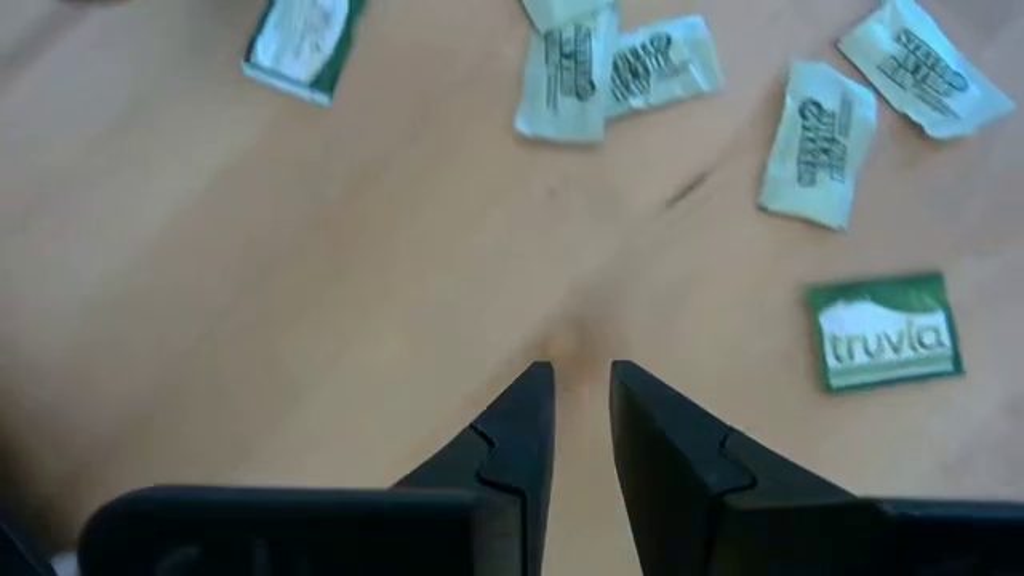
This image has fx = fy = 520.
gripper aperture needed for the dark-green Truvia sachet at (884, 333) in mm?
51 mm
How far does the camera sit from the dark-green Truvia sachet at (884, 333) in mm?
191 mm
